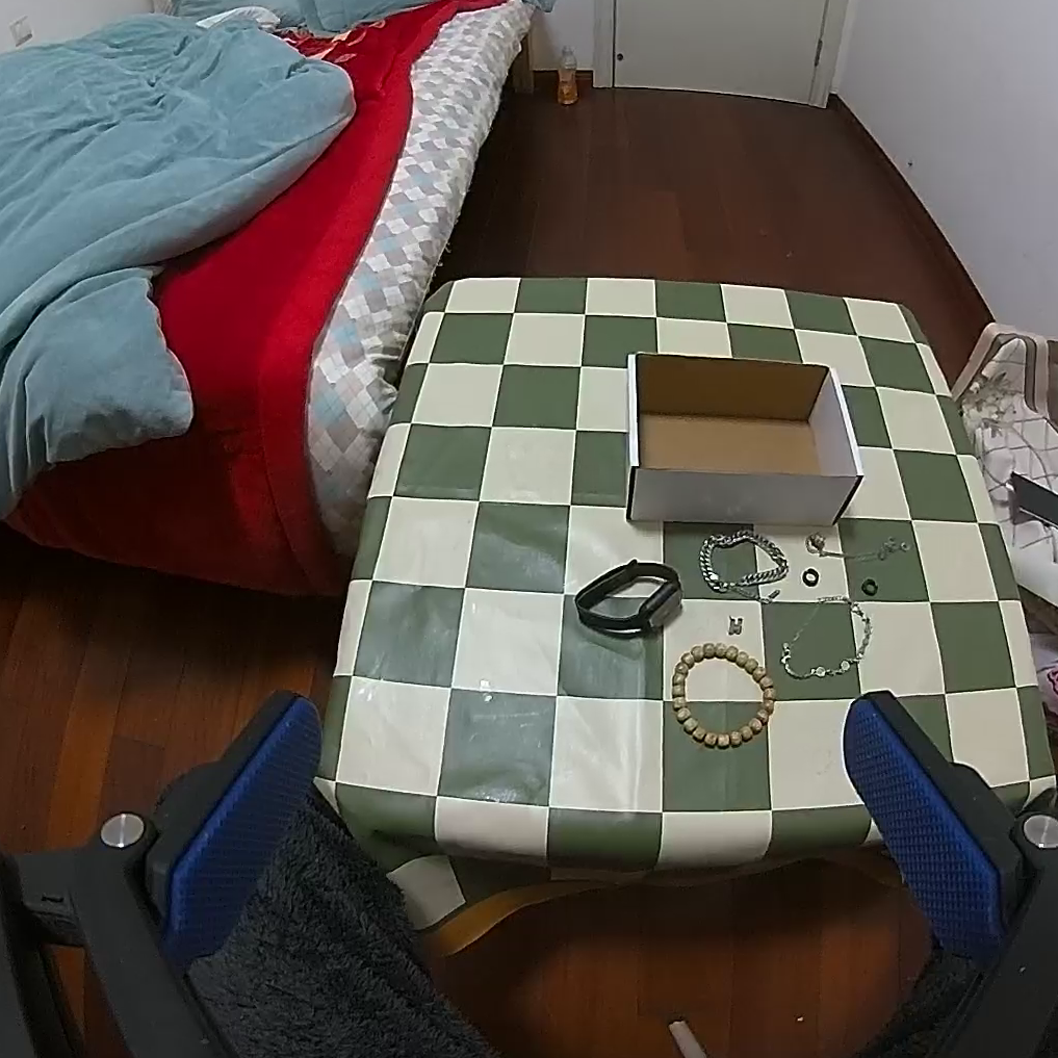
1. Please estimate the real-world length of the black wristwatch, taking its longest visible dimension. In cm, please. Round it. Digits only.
8
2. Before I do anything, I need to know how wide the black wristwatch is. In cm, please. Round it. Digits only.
5
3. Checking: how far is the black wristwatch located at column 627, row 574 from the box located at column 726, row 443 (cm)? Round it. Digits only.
16
